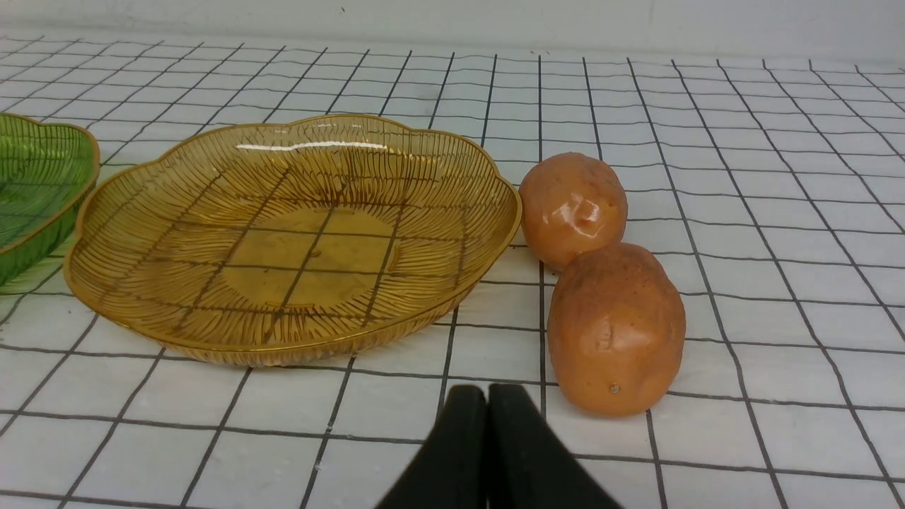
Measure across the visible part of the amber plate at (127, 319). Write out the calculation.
Physical size ≈ 24.3 cm
Opposite edges: (63, 268), (522, 215)
Size in pixels = √((522 − 63)² + (268 − 215)²) = 462 px
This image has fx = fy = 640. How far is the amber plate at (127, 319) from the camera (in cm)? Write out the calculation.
Depth = focal length × physical size ÷ size in pixels = 640 × 24.3 ÷ 462 = 33.7 cm
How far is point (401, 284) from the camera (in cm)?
37.9
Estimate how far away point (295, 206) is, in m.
0.45
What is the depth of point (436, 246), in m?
0.41
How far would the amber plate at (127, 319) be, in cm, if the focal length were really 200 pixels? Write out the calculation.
Depth = focal length × physical size ÷ size in pixels = 200 × 24.3 ÷ 462 = 10.5 cm
